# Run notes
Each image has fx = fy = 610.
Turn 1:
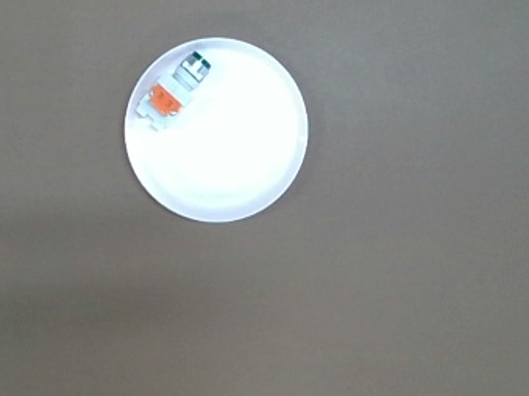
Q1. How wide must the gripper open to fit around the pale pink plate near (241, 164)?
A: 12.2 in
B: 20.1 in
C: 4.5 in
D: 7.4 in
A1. D

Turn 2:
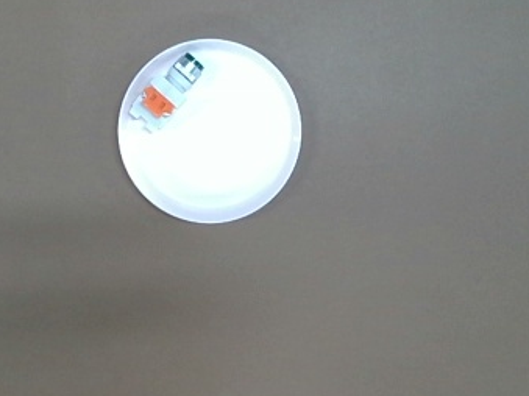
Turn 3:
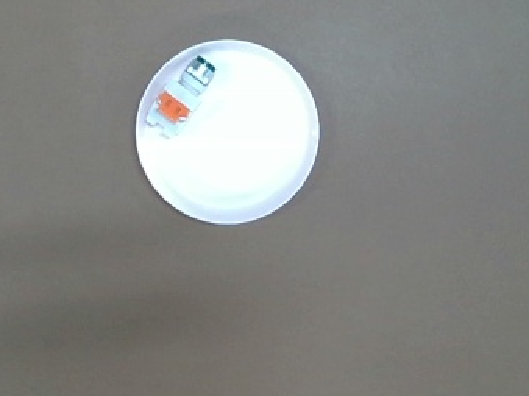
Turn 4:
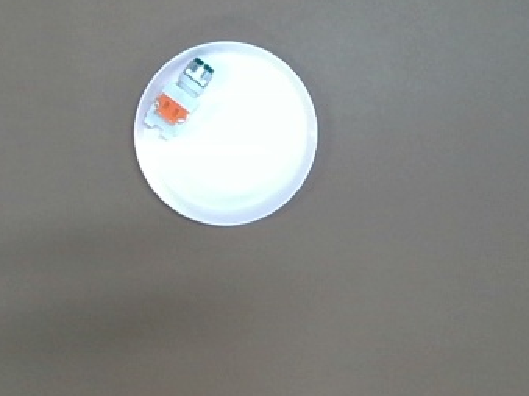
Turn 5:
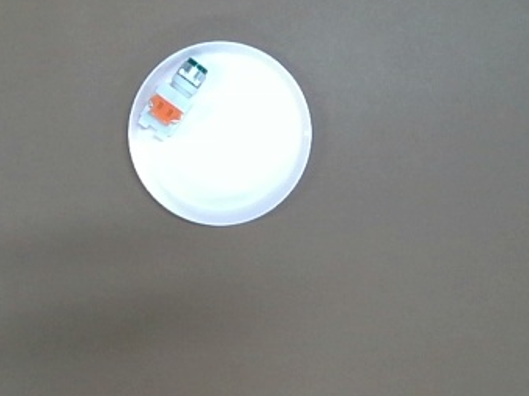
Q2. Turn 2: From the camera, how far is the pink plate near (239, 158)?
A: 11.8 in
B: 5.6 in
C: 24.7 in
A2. C

